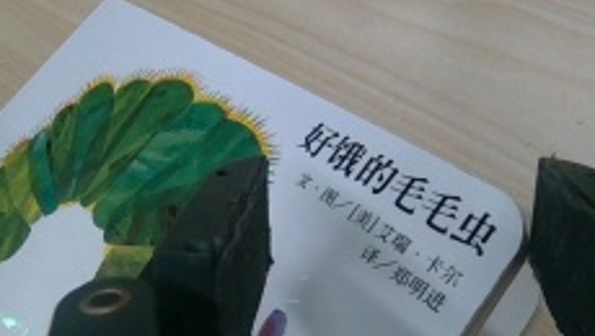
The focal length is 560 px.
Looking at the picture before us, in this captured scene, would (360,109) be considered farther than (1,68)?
No

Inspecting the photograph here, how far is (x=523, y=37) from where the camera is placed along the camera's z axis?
17.3cm

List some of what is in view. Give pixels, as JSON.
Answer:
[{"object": "cover", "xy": [102, 161]}]

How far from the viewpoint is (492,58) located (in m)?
0.173

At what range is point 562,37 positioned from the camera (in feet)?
0.552

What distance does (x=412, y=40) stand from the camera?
18.6 centimetres

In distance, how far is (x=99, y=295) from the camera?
71mm

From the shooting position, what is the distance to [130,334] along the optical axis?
63 mm

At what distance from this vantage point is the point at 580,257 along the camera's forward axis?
0.252 ft

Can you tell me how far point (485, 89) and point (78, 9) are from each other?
0.174 m

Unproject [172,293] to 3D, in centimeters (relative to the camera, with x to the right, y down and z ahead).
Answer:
(-1.6, 1.6, 7.3)

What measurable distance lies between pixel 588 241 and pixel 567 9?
12.3 centimetres

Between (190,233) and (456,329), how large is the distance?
0.048 meters

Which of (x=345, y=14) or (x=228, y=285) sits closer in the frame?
(x=228, y=285)

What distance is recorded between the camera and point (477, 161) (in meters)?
0.163

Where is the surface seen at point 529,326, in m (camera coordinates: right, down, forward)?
(0.060, 0.042, 0.142)

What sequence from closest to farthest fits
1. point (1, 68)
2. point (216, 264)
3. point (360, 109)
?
point (216, 264) → point (360, 109) → point (1, 68)

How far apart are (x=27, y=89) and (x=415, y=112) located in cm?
14.5
